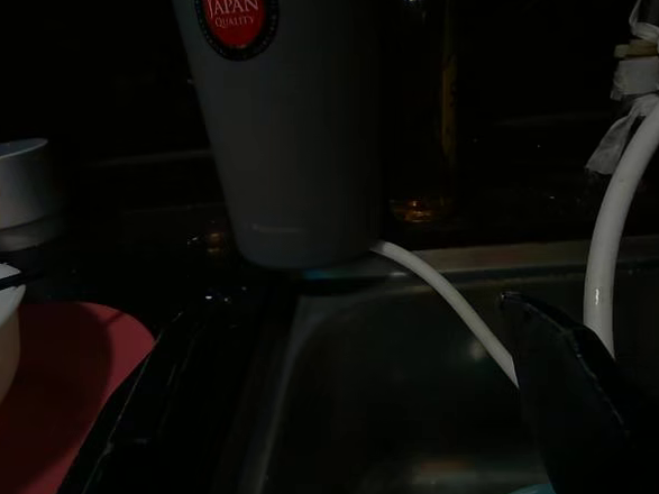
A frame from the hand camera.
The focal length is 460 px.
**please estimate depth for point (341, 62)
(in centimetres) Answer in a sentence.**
The camera is separated from point (341, 62) by 26 centimetres.

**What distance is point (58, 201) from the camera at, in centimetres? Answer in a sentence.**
Point (58, 201) appears at a camera distance of 41 centimetres.

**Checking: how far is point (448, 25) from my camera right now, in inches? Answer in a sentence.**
The distance from the camera to point (448, 25) is 12 inches.

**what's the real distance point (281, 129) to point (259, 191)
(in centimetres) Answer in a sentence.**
The straight-line distance between point (281, 129) and point (259, 191) is 4 centimetres.

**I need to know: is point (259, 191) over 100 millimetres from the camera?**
Yes.

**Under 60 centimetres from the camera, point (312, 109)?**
Yes.

